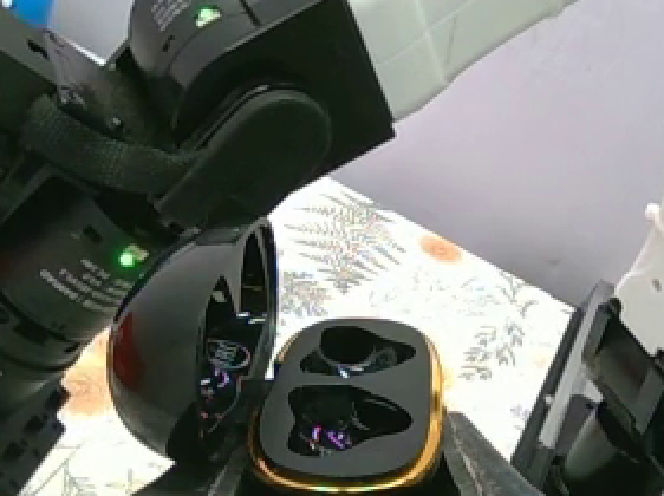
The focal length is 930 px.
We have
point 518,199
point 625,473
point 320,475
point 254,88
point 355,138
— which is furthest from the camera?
point 518,199

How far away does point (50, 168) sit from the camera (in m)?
0.278

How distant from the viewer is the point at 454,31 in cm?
29.3

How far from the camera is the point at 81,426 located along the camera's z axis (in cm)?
49.3

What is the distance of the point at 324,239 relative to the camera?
744 millimetres

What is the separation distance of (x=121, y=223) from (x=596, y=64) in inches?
21.99

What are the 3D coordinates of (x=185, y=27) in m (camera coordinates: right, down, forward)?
(-0.043, -0.065, 0.280)

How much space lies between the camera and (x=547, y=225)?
0.824 metres

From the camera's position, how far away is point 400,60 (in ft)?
0.939

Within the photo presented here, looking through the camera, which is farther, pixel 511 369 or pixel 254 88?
pixel 511 369

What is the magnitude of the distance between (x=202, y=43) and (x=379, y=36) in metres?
0.052

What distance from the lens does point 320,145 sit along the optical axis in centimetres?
27.6

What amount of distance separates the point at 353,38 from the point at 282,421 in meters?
0.183

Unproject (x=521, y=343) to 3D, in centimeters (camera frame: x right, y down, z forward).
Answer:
(14.7, 7.4, 71.2)

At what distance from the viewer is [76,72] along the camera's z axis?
28.8 centimetres

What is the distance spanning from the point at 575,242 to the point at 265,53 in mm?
601

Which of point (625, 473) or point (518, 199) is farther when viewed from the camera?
point (518, 199)

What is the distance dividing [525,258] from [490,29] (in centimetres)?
56.6

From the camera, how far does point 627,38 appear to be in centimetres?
73.7

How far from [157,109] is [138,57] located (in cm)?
2.3

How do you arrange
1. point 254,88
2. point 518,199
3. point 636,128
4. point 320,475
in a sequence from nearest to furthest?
point 320,475 < point 254,88 < point 636,128 < point 518,199

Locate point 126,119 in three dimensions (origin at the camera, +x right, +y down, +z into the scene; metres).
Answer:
(-0.062, -0.039, 0.286)

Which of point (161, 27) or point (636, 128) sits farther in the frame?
point (636, 128)
